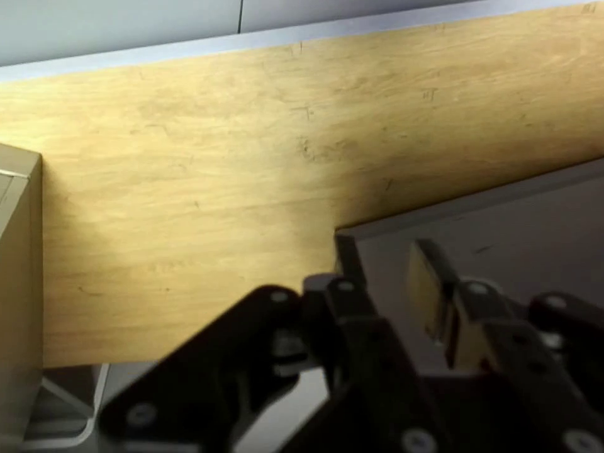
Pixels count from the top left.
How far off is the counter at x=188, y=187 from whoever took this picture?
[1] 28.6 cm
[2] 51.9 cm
2
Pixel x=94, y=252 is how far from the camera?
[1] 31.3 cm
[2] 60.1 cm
2
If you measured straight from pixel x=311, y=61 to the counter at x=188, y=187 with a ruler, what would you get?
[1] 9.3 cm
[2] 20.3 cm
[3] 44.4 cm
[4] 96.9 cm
2
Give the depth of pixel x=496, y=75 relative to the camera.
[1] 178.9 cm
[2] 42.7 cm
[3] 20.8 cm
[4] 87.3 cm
2
